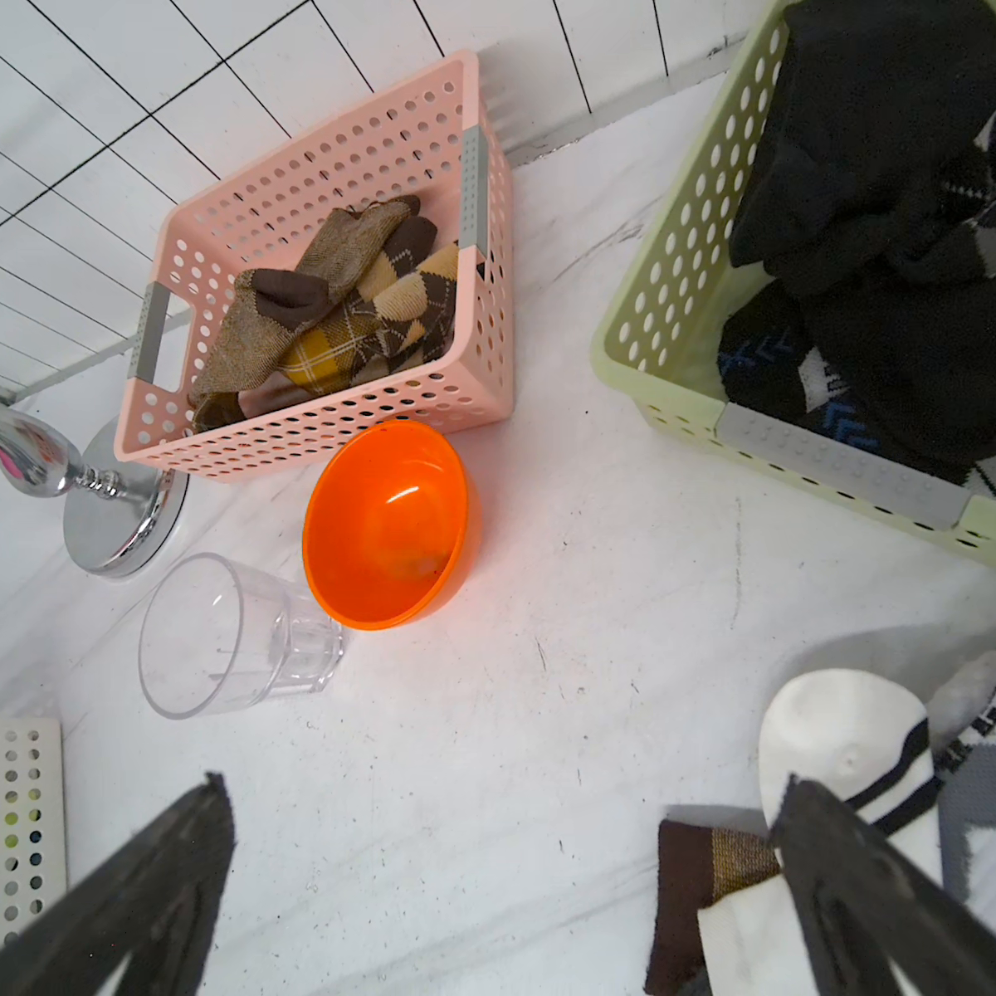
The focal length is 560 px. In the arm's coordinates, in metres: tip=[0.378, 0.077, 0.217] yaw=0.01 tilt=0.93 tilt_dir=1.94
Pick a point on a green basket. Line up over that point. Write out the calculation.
Green basket: at (675, 284)
Spot straight below the gripper: (683, 767)
Gap right in the picture ≈ 0.029 m
Gap up in the picture ≈ 0.207 m
Picture right, in the arm's axes = (cos(yaw), sin(yaw)) = (cos(0.01), sin(0.01)) = (1.000, 0.010)
Picture up, in the arm's axes = (-sin(yaw), cos(yaw)) = (-0.010, 1.000)
Move = gap right × picture right + gap up × picture up = 0.029 × (1.000, 0.010) + 0.207 × (-0.010, 1.000) = (0.027, 0.207) m
Target = tip + move = (0.378, 0.077) + (0.027, 0.207) = (0.405, 0.284) m
Distance to move = √(0.027² + 0.207²) = 0.209 m
Lined up to begin with (within 0.02 m)? 0.209 ≥ 0.02, so no
